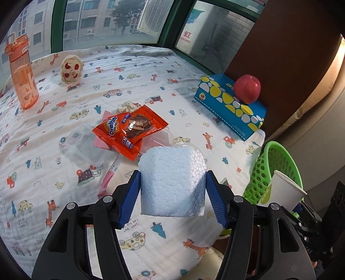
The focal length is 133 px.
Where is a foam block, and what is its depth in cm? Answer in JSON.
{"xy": [172, 181], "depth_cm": 10.5}
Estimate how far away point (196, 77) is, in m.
0.541
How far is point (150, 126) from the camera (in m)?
0.221
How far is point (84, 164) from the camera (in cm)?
19.8
